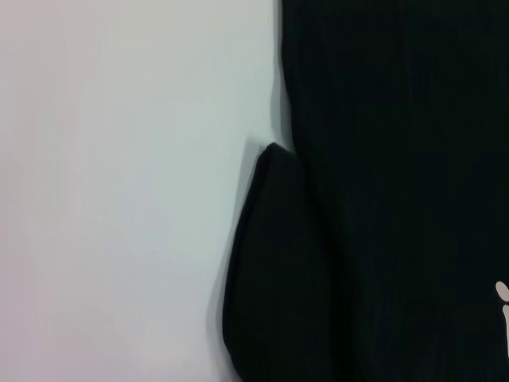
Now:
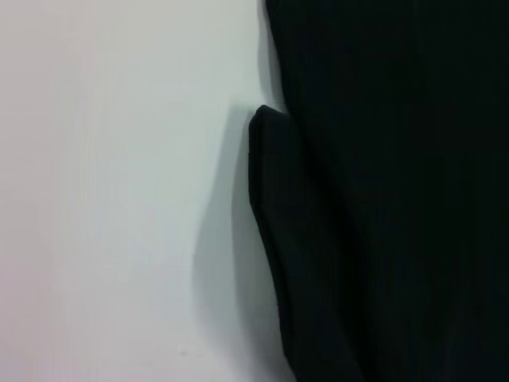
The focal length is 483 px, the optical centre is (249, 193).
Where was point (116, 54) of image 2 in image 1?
[151, 83]
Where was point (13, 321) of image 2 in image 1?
[43, 314]
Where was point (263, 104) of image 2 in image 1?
[273, 142]
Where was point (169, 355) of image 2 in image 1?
[177, 360]
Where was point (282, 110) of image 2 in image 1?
[289, 148]
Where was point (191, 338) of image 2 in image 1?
[196, 347]
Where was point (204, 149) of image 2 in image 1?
[220, 175]
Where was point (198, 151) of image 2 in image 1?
[214, 177]
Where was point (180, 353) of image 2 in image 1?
[186, 360]
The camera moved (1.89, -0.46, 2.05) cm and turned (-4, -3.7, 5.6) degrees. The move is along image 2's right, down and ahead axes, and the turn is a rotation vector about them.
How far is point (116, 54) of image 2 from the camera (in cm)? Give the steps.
In image 1: (151, 83)
Lens distortion: small
With the camera's turn undone = (151, 83) rotated by (4, 3.7, -5.6) degrees = (170, 57)
Parallax in x = 170 - 116 = 54 px
Pixels from centre = 170 - 249 = -79 px
Depth = (focal length · move right - pixels from centre · move ahead) / parallax = (483 · 1.89 - (-79) · 2.05) / 54 = (912.87 - (-161.95)) / 54 = 1074.82 / 54 = 19.9 cm
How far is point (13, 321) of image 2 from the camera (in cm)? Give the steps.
In image 1: (43, 314)
Lens distortion: small
With the camera's turn undone = (43, 314) rotated by (4, 3.7, -5.6) degrees = (92, 293)
Parallax in x = 92 - 13 = 79 px
Pixels from centre = 92 - 249 = -157 px
Depth = (focal length · move right - pixels from centre · move ahead) / parallax = (483 · 1.89 - (-157) · 2.05) / 79 = (912.87 - (-321.85)) / 79 = 1234.72 / 79 = 15.6 cm
